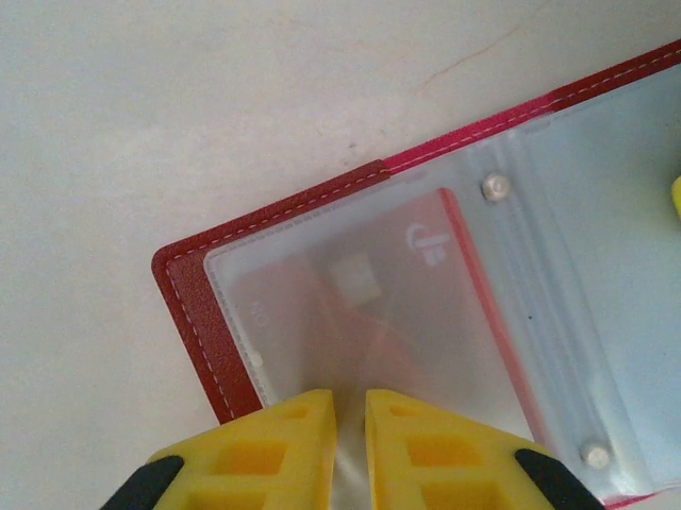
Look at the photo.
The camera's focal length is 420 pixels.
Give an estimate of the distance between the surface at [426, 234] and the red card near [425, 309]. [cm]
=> About 1.8 centimeters.
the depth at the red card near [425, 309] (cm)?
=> About 10.2 centimeters.
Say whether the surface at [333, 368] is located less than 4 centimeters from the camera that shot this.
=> No.
